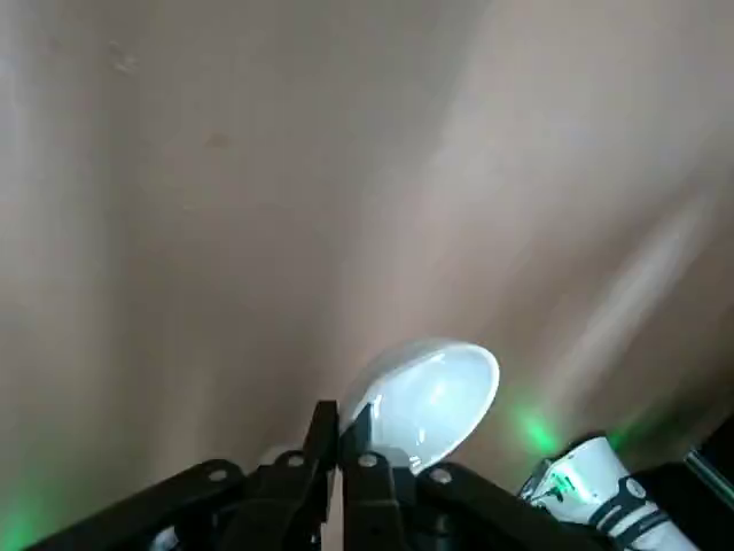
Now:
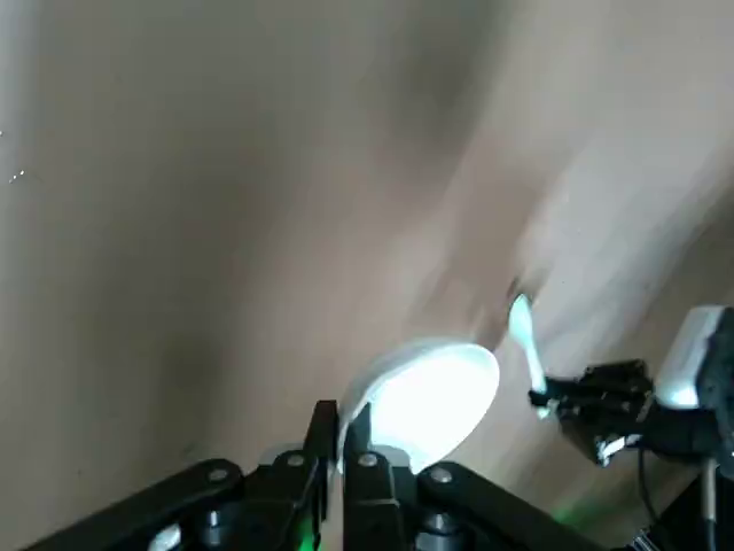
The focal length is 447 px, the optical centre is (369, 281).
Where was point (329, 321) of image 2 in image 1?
[439, 254]
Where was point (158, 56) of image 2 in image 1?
[320, 25]
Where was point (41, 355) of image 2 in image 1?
[217, 293]
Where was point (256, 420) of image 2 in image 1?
[375, 346]
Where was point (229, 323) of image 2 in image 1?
[360, 259]
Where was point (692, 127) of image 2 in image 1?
out of view
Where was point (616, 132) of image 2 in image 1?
[705, 55]
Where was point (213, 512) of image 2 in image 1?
on the gripper
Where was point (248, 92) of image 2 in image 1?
[388, 50]
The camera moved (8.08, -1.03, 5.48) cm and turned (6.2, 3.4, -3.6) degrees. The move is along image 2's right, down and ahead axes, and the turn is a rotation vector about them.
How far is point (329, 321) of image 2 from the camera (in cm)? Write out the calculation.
Match in image 1: (439, 254)
Lens distortion: small
Corrected for the turn = (439, 254) rotated by (-6.2, -3.4, 3.6) degrees = (412, 306)
Disparity in x = 412 - 329 = 83 px
Pixels from centre = 412 - 369 = 43 px
Depth = (focal length * move right - pixels from centre * move ahead) / disparity = (447 * 8.08 - 43 * 5.48) / 83 = (3611.76 - 235.64) / 83 = 3376.12 / 83 = 40.7 cm
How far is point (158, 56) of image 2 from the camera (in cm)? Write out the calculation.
Match in image 1: (320, 25)
Lens distortion: small
Corrected for the turn = (320, 25) rotated by (-6.2, -3.4, 3.6) degrees = (310, 81)
Disparity in x = 310 - 158 = 152 px
Pixels from centre = 310 - 369 = -59 px
Depth = (focal length * move right - pixels from centre * move ahead) / disparity = (447 * 8.08 - (-59) * 5.48) / 152 = (3611.76 - (-323.32)) / 152 = 3935.08 / 152 = 25.9 cm
